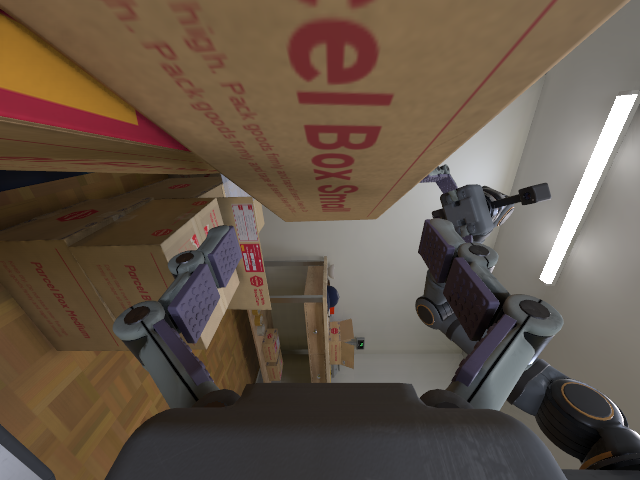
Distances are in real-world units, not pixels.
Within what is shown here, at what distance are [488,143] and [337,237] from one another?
1480mm

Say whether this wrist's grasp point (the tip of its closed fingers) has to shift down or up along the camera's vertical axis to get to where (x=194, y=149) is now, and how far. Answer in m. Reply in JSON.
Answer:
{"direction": "up", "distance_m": 0.027}

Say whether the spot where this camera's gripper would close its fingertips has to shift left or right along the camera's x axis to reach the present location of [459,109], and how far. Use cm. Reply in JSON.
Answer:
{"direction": "right", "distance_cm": 2.9}

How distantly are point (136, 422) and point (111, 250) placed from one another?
1.005m

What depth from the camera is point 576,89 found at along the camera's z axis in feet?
5.018

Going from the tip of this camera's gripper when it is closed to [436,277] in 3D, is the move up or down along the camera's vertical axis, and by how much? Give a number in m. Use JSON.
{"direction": "down", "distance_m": 0.020}

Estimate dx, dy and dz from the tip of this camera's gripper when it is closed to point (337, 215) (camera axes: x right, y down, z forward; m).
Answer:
(0.010, -0.019, 0.059)

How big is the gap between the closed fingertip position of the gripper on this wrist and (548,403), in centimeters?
57.0

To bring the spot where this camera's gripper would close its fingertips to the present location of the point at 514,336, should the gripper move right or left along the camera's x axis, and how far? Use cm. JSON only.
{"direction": "right", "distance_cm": 5.3}

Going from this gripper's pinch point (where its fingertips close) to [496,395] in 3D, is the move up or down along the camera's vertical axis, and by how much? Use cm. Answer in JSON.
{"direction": "down", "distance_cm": 4.2}

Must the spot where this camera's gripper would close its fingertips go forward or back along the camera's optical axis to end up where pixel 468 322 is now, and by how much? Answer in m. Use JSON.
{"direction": "back", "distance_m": 0.047}

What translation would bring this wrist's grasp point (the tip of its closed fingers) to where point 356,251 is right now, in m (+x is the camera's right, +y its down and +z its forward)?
(0.365, 0.118, 2.284)

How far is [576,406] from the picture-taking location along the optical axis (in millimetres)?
397

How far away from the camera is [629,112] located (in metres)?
1.240

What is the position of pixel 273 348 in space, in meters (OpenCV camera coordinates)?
(-0.458, 1.069, 2.358)

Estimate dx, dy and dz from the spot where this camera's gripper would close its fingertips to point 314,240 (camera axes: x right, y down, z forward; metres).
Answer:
(-0.060, 0.006, 2.247)

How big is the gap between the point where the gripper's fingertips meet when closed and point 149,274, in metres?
0.672

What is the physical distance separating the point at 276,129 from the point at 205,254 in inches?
2.92

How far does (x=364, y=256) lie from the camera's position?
8.026 feet

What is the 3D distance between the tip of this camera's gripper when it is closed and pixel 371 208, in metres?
0.051
